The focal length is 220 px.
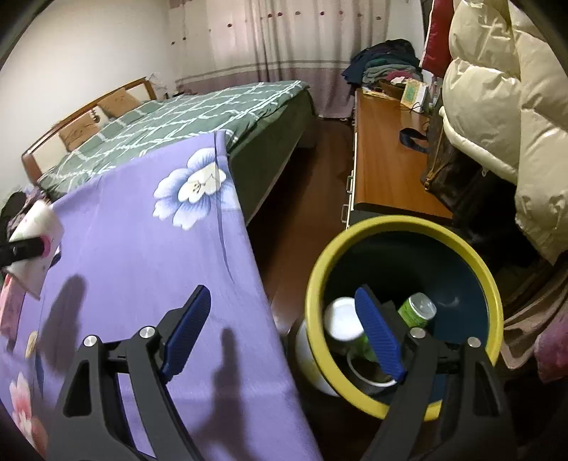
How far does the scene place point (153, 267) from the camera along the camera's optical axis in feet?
0.559

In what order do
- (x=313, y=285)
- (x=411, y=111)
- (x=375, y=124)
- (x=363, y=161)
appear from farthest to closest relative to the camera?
(x=411, y=111) → (x=375, y=124) → (x=363, y=161) → (x=313, y=285)

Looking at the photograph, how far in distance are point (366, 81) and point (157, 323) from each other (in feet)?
6.780

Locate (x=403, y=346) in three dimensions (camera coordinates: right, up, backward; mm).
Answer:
(45, -43, -64)

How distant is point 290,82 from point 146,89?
1999mm

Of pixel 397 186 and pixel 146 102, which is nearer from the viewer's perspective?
pixel 397 186

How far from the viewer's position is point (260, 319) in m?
0.130

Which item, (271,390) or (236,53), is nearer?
(271,390)

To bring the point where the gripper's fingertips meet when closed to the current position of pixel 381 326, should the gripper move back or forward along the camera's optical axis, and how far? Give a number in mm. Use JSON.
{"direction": "back", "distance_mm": 50}

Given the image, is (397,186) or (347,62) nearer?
(397,186)

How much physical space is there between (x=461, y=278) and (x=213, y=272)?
29.7 cm

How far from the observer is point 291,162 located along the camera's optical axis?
5.990ft

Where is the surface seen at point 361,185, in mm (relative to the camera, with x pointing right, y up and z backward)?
(199, 118, -515)

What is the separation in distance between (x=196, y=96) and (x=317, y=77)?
141.6cm

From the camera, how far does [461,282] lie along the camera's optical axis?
0.699 ft

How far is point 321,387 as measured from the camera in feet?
1.054

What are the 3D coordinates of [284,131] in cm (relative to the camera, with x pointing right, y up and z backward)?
(1.7, 62.2, -124.8)

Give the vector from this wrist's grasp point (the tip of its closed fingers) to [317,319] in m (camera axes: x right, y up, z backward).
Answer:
(0.029, -0.038, -0.045)

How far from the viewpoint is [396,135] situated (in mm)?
732

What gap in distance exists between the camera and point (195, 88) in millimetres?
2548

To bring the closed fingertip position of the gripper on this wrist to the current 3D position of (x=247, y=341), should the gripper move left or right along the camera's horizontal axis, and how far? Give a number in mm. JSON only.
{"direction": "left", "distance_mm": 22}

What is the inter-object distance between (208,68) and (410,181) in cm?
313.9

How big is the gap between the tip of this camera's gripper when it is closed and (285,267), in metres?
1.000

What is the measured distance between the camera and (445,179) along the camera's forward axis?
0.407 meters

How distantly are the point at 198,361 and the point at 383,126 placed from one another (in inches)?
40.25

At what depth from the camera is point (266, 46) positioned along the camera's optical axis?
197.5cm

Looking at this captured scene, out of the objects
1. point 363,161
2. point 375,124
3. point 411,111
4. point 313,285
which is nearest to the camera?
point 313,285
